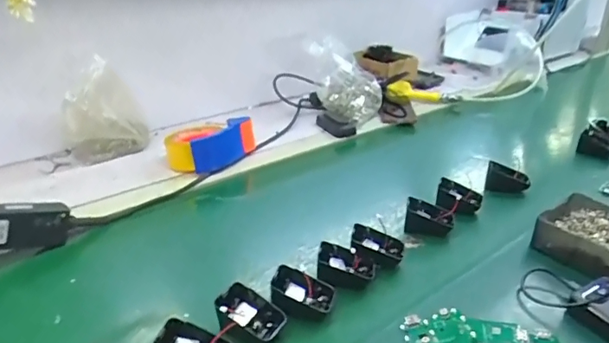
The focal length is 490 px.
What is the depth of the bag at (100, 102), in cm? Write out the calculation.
Endpoints: (94, 54), (133, 152)
Actual size ≈ 18.5 cm
Size in the image = √((133 - 94)² + (152 - 54)²) = 105 px
Depth = focal length × actual size / size in the image = 490 × 18.5 / 105 = 86.3 cm
